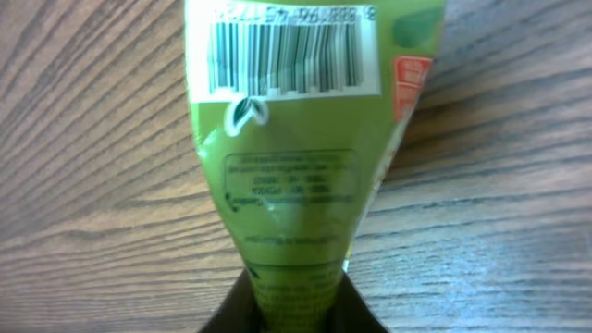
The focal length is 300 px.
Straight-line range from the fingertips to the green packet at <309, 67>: 65 mm.
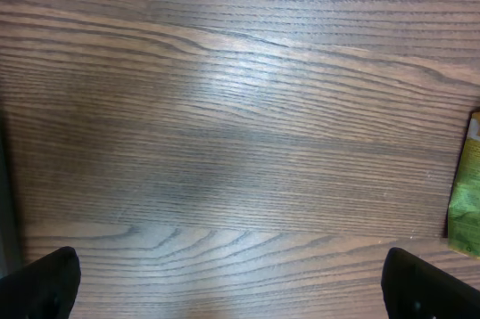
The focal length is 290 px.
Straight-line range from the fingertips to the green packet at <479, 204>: 272 mm.
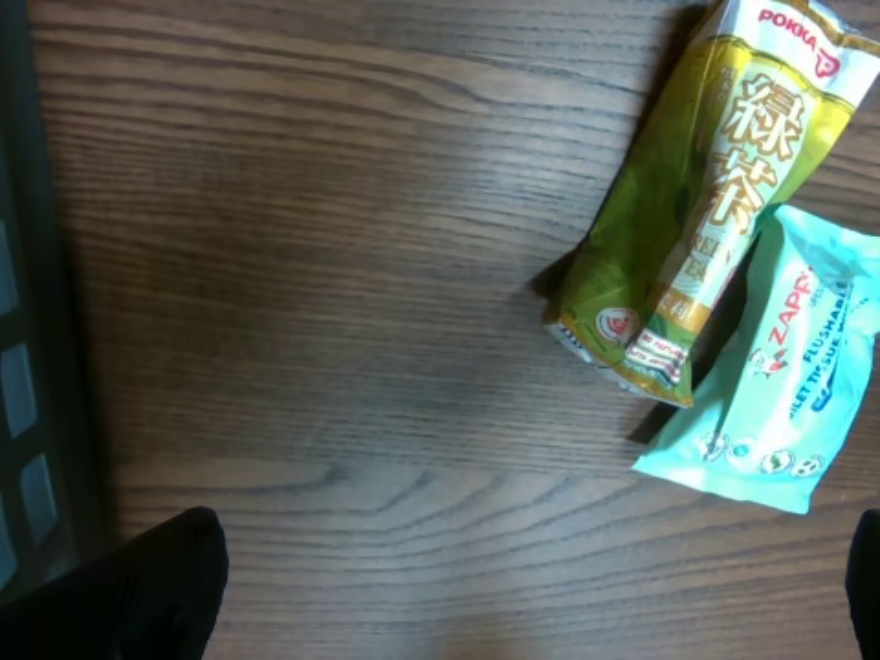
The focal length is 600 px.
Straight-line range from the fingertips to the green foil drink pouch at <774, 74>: 152 mm.
